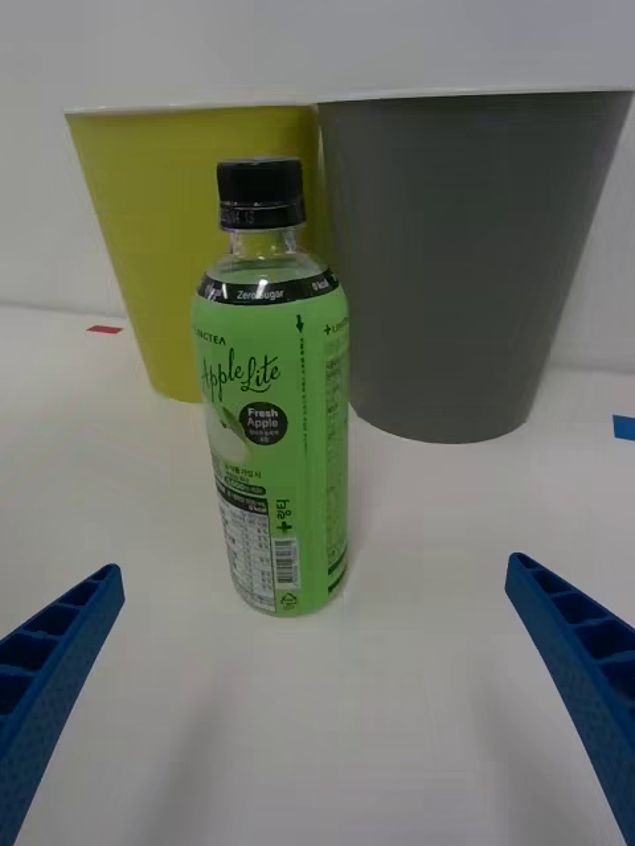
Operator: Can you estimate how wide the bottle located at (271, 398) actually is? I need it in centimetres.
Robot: 6.0 centimetres.
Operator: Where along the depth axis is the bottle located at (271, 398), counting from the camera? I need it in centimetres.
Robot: 19.5 centimetres.
